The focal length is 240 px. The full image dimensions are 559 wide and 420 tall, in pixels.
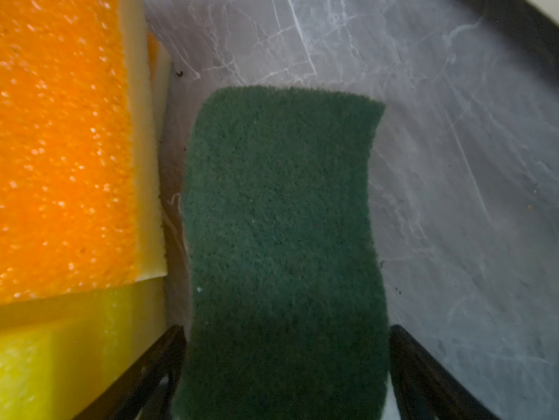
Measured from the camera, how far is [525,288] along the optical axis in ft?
0.40

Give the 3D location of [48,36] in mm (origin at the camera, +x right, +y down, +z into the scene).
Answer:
(-72, -51, 75)

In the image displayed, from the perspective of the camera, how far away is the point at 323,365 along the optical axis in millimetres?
76

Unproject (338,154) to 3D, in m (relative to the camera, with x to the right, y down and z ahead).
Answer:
(0.020, -0.018, 0.081)

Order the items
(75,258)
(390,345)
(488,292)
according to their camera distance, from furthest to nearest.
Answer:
(488,292)
(390,345)
(75,258)

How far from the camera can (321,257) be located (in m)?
0.08

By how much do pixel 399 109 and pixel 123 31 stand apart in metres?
0.13

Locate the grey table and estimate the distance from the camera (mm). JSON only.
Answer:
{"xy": [487, 218], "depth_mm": 126}

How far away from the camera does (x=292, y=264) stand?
78mm

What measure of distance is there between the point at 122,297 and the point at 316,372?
0.247 ft

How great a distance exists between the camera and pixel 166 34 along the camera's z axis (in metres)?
0.14

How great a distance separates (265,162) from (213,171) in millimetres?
19

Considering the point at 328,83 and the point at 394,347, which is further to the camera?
the point at 328,83

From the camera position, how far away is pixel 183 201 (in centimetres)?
8.6

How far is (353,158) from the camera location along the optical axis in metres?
0.08

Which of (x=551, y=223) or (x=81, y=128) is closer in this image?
(x=81, y=128)

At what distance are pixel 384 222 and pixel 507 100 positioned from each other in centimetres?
10.1

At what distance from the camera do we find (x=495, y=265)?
12.4cm
